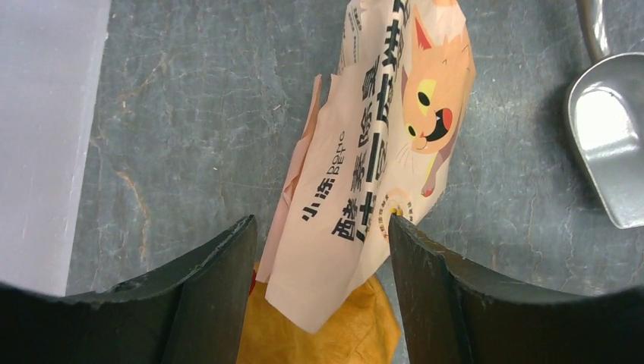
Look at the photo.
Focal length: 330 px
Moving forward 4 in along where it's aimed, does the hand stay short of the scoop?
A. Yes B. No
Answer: A
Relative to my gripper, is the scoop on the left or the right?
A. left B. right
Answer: B
